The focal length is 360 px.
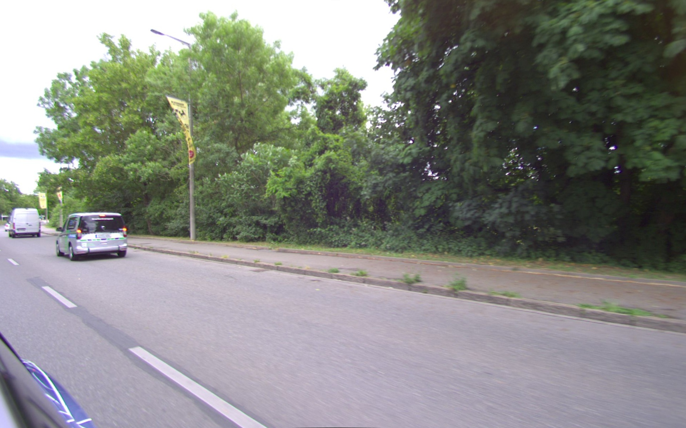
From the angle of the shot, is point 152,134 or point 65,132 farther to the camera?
point 65,132

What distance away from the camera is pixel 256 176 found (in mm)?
18645

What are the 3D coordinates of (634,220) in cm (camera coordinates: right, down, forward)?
(824, 20, 990)

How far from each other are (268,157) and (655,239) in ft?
44.6

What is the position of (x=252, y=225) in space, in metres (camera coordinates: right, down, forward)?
(-4.09, 0.60, 17.00)

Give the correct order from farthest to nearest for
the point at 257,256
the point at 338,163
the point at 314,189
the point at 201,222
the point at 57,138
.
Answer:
1. the point at 57,138
2. the point at 201,222
3. the point at 314,189
4. the point at 338,163
5. the point at 257,256

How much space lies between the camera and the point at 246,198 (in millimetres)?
17350

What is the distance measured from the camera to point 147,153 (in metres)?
24.4

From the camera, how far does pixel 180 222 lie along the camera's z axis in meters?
23.0

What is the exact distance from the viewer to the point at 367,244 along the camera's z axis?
43.7 feet

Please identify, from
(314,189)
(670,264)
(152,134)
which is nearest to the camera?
(670,264)

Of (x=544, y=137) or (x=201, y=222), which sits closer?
(x=544, y=137)

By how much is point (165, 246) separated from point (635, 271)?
57.2 ft

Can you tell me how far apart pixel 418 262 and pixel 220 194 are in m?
14.2

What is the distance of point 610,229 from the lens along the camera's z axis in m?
8.73

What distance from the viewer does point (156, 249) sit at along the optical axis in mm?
16539

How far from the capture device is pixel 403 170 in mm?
12318

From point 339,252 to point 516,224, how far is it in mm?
5441

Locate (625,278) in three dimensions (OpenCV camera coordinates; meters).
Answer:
(5.51, 1.23, 6.83)

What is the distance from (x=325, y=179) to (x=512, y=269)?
7828 millimetres

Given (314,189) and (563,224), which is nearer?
(563,224)

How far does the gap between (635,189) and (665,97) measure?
4459mm

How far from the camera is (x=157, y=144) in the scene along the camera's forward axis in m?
25.0
